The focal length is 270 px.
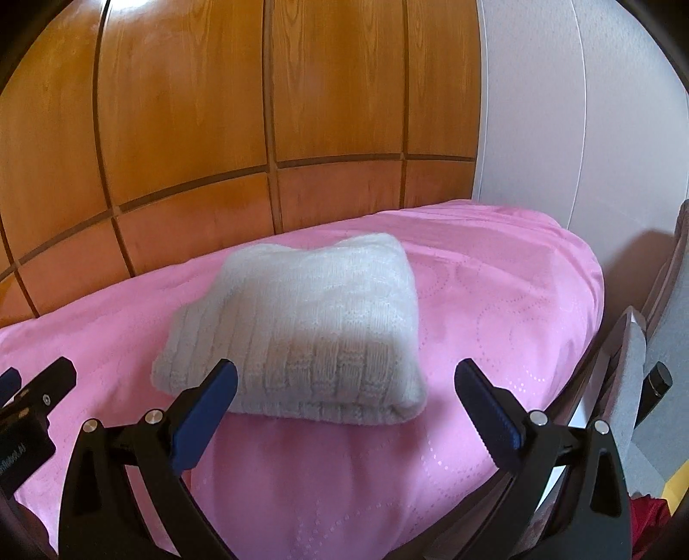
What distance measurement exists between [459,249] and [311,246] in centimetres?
28.2

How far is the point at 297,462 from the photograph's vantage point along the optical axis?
0.15 m

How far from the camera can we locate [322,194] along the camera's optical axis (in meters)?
0.60

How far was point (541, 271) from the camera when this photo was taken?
1.094 feet

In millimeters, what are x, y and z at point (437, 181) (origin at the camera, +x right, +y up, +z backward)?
(288, 319, -724)

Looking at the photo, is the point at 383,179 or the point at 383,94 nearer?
the point at 383,94

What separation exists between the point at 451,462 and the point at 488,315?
0.18 m

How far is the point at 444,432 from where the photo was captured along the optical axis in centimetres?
16.2

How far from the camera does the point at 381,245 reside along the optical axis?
25.6cm

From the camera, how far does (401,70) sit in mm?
480

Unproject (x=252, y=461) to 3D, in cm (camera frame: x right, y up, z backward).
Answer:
(-6.5, -12.5, -15.2)

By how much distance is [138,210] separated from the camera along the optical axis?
16.15 inches

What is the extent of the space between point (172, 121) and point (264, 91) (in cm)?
19.3

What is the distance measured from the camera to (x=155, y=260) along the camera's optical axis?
1.567ft

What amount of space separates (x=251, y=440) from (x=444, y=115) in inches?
32.64

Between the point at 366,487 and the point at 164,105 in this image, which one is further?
the point at 164,105

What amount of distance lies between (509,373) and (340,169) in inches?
21.55

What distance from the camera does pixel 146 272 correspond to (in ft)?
1.56

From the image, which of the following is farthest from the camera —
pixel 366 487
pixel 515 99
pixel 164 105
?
pixel 515 99

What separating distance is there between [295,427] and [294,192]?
50.7 centimetres

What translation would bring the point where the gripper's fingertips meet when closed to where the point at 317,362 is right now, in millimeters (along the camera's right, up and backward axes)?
(-16, -7, -21)

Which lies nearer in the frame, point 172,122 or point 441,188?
point 172,122

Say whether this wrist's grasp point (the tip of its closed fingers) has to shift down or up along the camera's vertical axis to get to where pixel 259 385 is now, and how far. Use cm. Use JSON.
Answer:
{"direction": "down", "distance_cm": 2.4}

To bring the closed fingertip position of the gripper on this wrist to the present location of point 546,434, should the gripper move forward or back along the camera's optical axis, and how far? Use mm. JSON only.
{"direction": "back", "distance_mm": 77}

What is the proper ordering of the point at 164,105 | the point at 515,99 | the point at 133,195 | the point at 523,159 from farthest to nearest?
the point at 523,159
the point at 515,99
the point at 133,195
the point at 164,105

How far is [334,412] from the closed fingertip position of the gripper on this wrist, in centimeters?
5.4

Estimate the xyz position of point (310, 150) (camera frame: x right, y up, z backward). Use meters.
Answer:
(-0.071, 0.300, -0.529)
